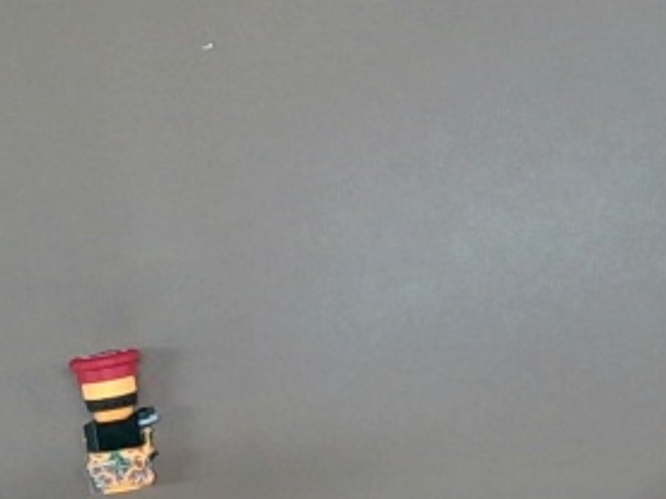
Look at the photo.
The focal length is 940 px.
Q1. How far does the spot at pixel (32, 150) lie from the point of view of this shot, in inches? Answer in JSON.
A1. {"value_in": 21.5}

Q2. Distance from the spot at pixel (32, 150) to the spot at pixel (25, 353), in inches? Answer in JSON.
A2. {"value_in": 4.6}

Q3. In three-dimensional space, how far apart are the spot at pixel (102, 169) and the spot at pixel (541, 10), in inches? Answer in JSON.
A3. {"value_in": 10.5}

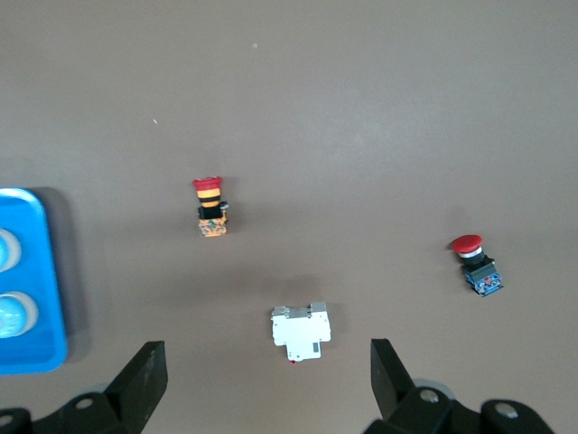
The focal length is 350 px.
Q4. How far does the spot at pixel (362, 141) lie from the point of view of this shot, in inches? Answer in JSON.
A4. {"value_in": 18.4}

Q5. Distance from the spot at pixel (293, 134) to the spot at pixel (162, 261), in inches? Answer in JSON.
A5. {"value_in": 10.2}

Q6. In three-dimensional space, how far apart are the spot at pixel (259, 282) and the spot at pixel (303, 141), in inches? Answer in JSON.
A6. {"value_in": 8.1}

